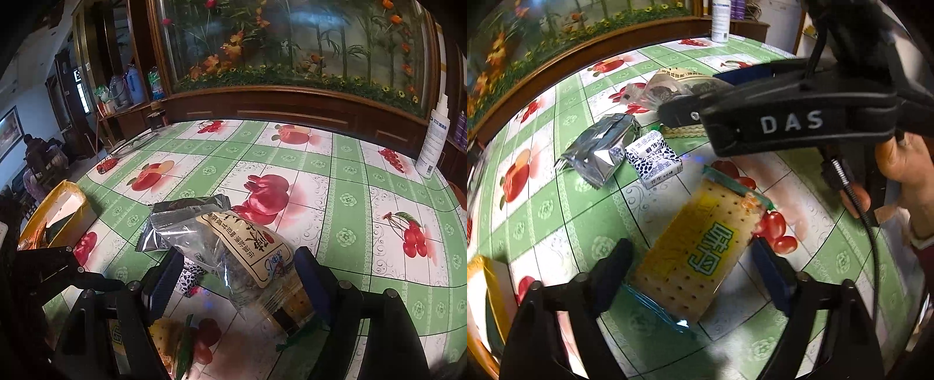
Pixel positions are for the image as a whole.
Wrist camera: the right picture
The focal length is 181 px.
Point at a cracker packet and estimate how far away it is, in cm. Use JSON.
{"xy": [697, 251], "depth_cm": 10.6}
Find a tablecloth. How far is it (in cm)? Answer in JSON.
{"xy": [589, 205], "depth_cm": 13.5}
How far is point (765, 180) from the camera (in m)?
0.143
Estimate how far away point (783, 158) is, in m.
0.157
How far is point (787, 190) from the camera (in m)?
0.140
